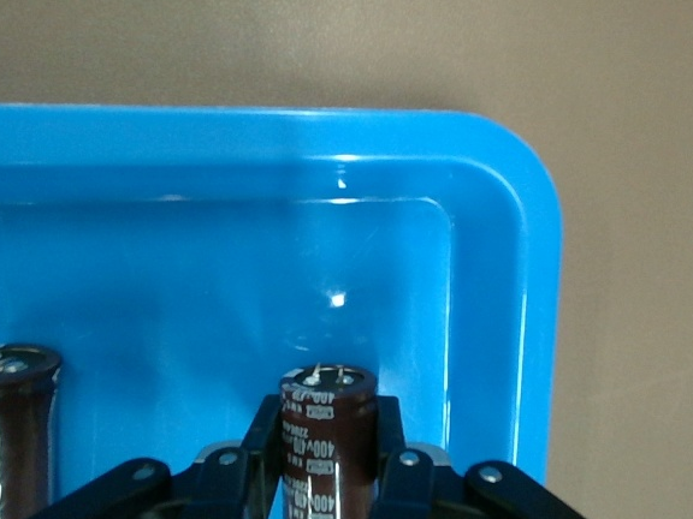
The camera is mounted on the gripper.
I want to know how far pixel [679, 430] is from the camera. (Unit: cm)
The depth is 19.8 cm.

The shallow bright blue rectangular tray at pixel [489, 150] from the dark brown cylindrical electrolytic capacitor at pixel [321, 446], distance, in cm?
My estimate is 9.5 cm.

I need the actual distance from pixel [250, 353] to pixel [303, 320], not the on-screen one. (Unit: cm)
Close to 2.1 cm.

I need to know if the shallow bright blue rectangular tray at pixel [489, 150] is closer than 10 cm to the camera.
No

